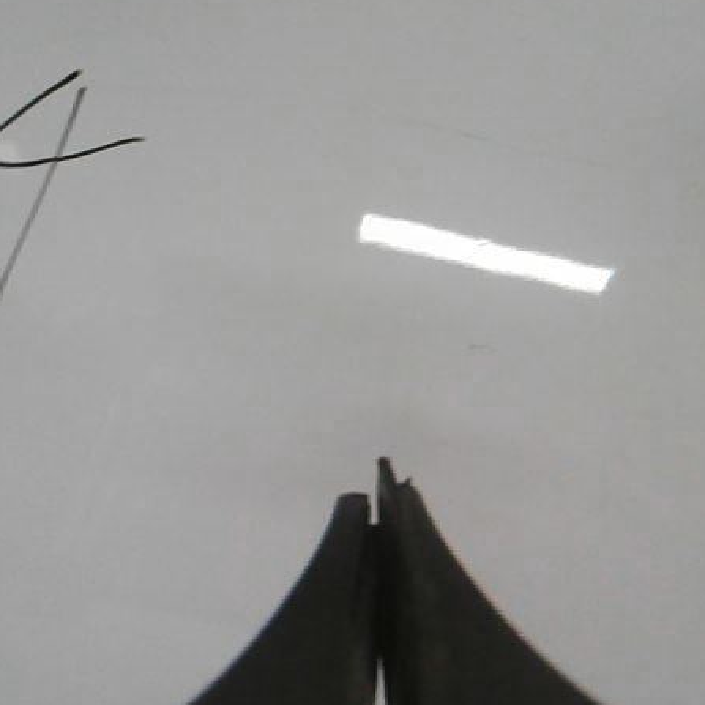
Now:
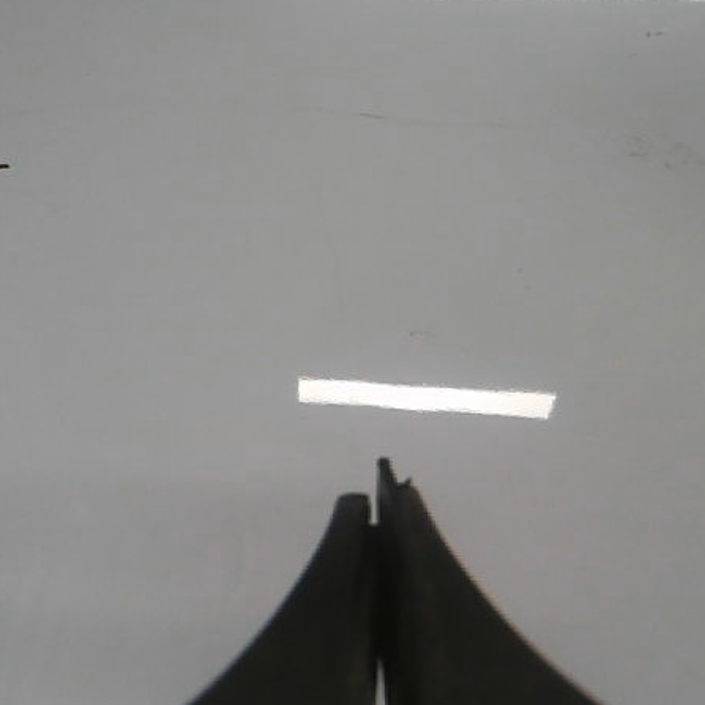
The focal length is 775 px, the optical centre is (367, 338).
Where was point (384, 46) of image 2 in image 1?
[495, 69]
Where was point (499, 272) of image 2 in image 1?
[562, 302]
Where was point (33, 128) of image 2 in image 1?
[167, 107]
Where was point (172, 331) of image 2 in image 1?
[269, 311]
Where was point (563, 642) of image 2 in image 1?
[555, 614]
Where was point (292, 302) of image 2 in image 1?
[374, 300]
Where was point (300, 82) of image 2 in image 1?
[411, 95]
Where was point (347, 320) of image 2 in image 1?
[420, 324]
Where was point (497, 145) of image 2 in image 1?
[584, 183]
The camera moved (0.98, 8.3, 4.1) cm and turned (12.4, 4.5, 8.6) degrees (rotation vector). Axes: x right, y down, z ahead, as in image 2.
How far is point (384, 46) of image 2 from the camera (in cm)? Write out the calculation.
Same point in image 1: (495, 69)
Lens distortion: small
Without the rotation = (495, 69) rotated by (-12.4, -4.5, -8.6) degrees = (401, 237)
Disparity in y = 237 − 46 = 191 px
Pixels from centre = 237 − 338 = -101 px
Depth = (focal length × move down − pixels from centre × move ahead) / disparity = (775 × 8.3 − (-101) × 4.1) / 191 = (6432.5 − (-414.1)) / 191 = 6846.6 / 191 = 35.8 cm
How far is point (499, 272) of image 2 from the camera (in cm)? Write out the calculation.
Same point in image 1: (562, 302)
Lens distortion: small
Without the rotation = (562, 302) rotated by (-12.4, -4.5, -8.6) degrees = (505, 445)
Disparity in y = 445 − 272 = 173 px
Pixels from centre = 445 − 338 = 107 px
Depth = (focal length × move down − pixels from centre × move ahead) / disparity = (775 × 8.3 − 107 × 4.1) / 173 = (6432.5 − 438.7) / 173 = 5993.8 / 173 = 34.6 cm
